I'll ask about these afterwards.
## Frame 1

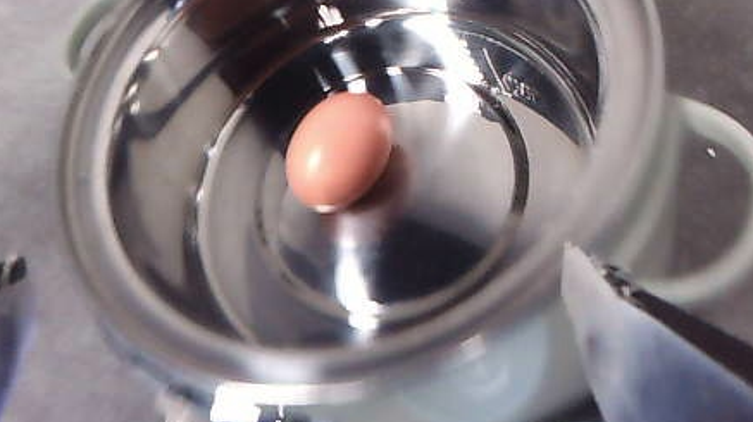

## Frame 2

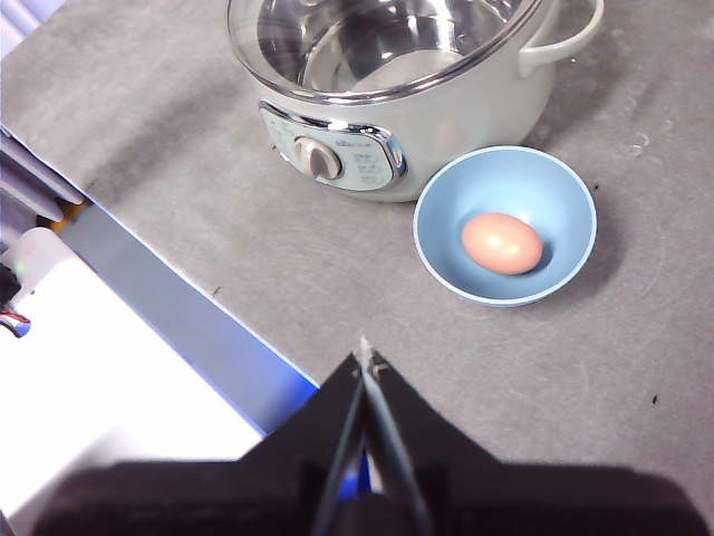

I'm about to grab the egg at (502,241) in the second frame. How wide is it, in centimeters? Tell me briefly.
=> The egg at (502,241) in the second frame is approximately 5.8 centimeters in width.
